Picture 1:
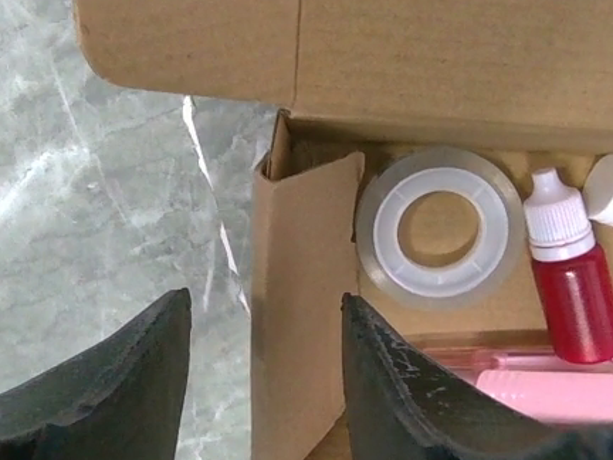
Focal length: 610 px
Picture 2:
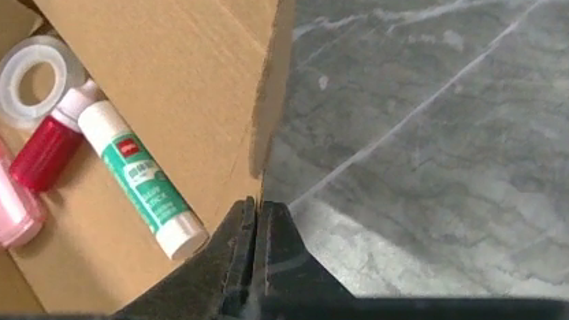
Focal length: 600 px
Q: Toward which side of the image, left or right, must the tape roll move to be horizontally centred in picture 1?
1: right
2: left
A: 2
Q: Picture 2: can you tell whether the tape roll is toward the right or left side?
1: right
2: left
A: 2
